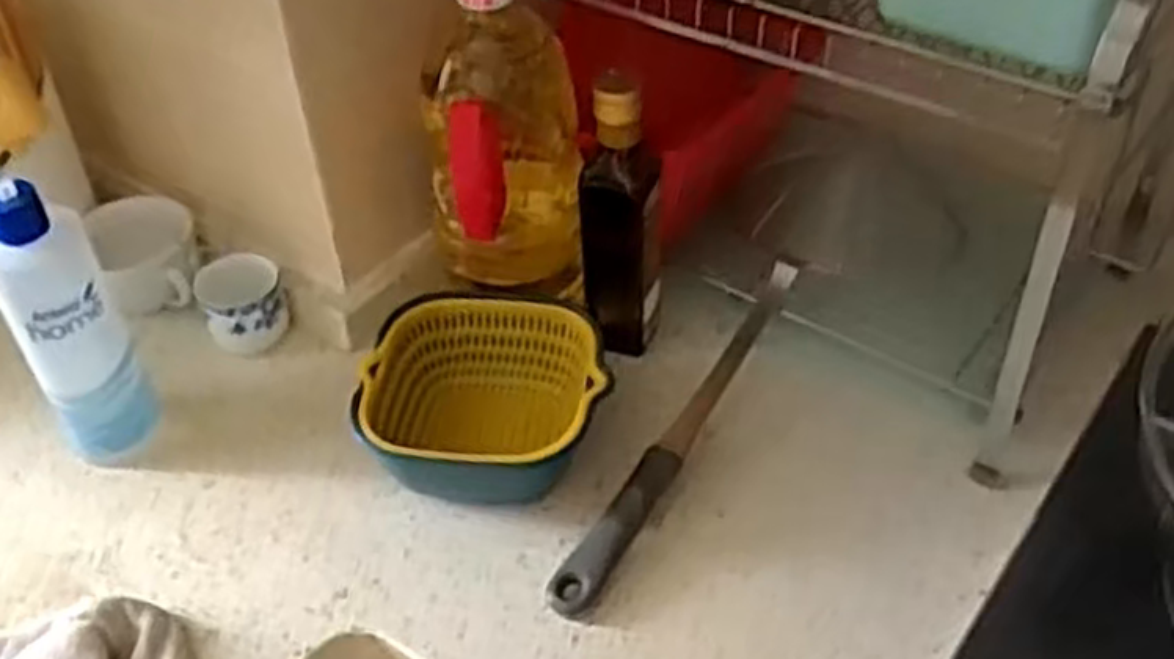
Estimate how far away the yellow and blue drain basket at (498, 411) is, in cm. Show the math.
Edge pixels: (354, 390), (611, 390)
Actual size ≈ 17.5 cm
Size in the image = 611 - 354 = 257 px
Focal length ≈ 1160 px
Depth = focal length × actual size / size in the image = 1160 × 17.5 / 257 = 79.0 cm
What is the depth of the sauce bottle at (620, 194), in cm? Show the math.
Edge pixels: (620, 70), (619, 353)
Actual size ≈ 19.5 cm
Size in the image = √((620 - 619)² + (353 - 70)²) = 283 px
Depth = focal length × actual size / size in the image = 1160 × 19.5 / 283 = 79.9 cm
